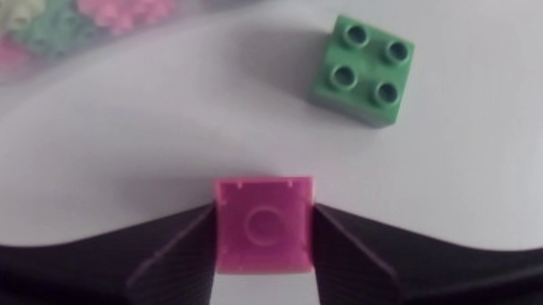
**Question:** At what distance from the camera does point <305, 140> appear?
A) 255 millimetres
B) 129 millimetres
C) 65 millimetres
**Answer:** B

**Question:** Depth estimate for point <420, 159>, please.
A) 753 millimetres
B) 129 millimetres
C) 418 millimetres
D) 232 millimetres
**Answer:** B

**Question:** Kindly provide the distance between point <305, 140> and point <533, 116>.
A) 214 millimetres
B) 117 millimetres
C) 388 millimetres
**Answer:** B

